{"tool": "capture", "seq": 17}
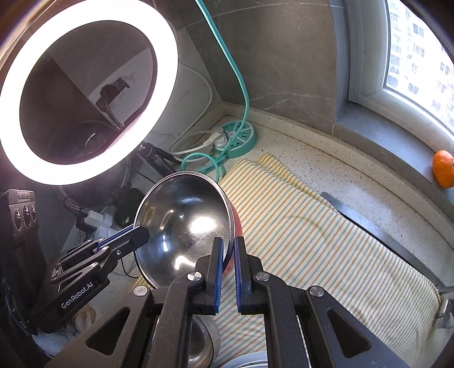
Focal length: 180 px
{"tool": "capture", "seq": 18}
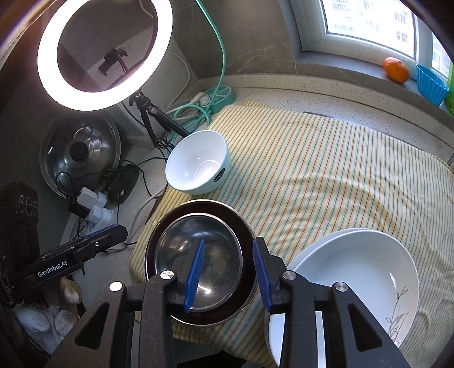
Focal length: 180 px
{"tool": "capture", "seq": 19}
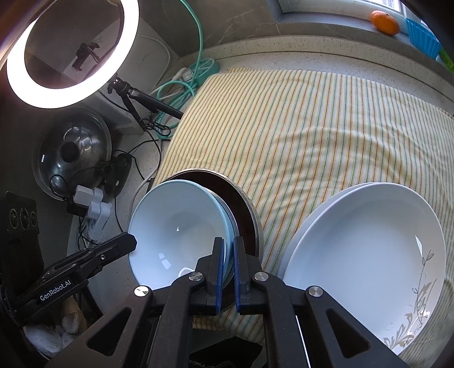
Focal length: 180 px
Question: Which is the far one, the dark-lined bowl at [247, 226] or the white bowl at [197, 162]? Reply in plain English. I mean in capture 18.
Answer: The white bowl, by depth.

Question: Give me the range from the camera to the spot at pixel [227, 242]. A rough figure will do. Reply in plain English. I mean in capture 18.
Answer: It's roughly 185 mm from the lens.

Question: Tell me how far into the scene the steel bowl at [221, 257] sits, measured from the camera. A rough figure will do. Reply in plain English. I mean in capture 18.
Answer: It's roughly 189 mm from the lens.

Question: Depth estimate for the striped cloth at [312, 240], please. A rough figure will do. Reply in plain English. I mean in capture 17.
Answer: Approximately 259 mm.

